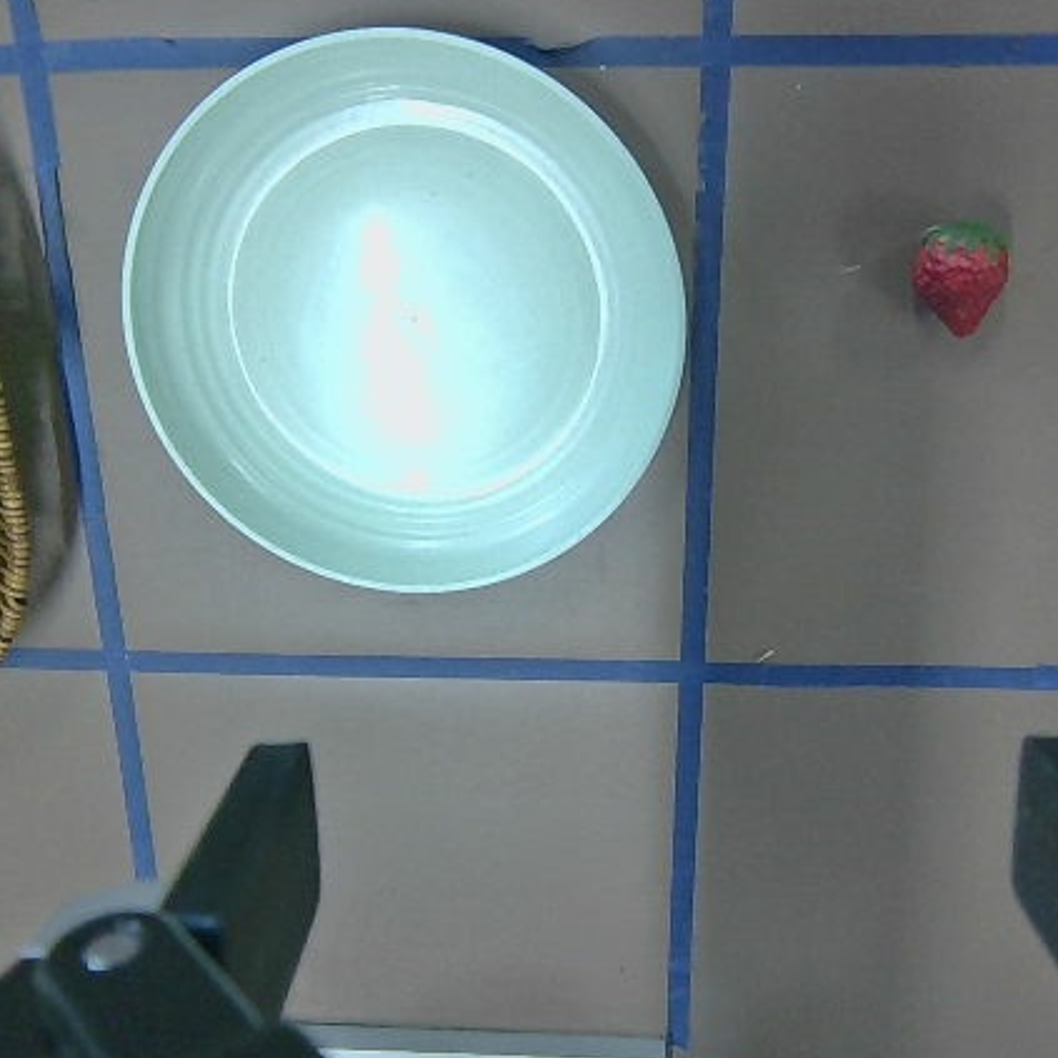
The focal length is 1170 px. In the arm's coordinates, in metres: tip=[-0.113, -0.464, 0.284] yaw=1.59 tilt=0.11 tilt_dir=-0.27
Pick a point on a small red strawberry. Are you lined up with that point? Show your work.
Small red strawberry: at (964, 258)
Going straight down, the gripper lands at: (652, 353)
Gap right in the picture ~ 0.105 m
Gap up in the picture ~ 0.032 m
Picture right, in the arm's axes = (cos(yaw), sin(yaw)) = (cos(1.59), sin(1.59)) = (-0.019, 1.000)
Picture up, in the arm's axes = (-sin(yaw), cos(yaw)) = (-1.000, -0.019)
Move = gap right * picture right + gap up * picture up = 0.105 * (-0.019, 1.000) + 0.032 * (-1.000, -0.019) = (-0.034, 0.104) m
Goal = tip + move = (-0.113, -0.464) + (-0.034, 0.104) = (-0.147, -0.360) m
Distance to move = sqrt((-0.034)**2 + 0.104**2) = 0.109 m
Lined up (within 0.02 m)? 0.109 >= 0.02, so no
